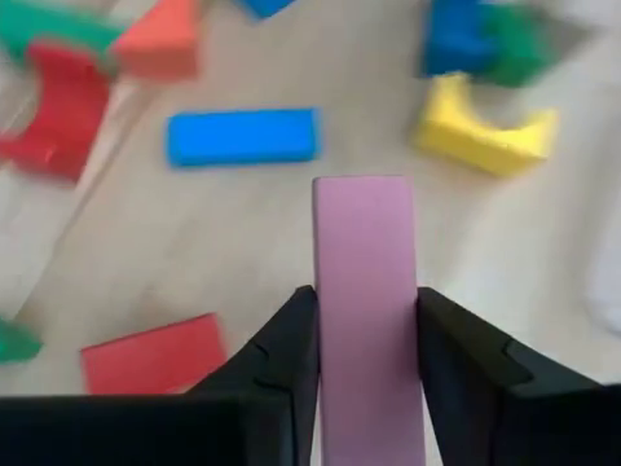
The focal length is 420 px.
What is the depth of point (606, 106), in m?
0.26
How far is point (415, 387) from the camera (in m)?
0.09
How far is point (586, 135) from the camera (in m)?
0.25
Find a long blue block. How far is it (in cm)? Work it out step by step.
Position in the image: (250, 136)
Endpoints: (166, 140), (316, 134)
Span in pixels = sqrt((316 - 166)^2 + (140 - 134)^2) = 150 px
True span: about 7.4 cm
Distance = focal length * true span / span in pixels = 420 * 7.4 / 150 = 20.7 cm
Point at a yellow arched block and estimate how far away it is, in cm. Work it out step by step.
Position in the image: (503, 150)
Endpoints: (427, 106), (549, 148)
Span in pixels = sqrt((549 - 427)^2 + (148 - 106)^2) = 129 px
True span: about 6.5 cm
Distance = focal length * true span / span in pixels = 420 * 6.5 / 129 = 21.2 cm
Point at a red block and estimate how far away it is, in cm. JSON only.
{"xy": [153, 363], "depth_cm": 18.3}
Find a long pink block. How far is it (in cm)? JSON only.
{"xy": [365, 254], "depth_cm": 9.7}
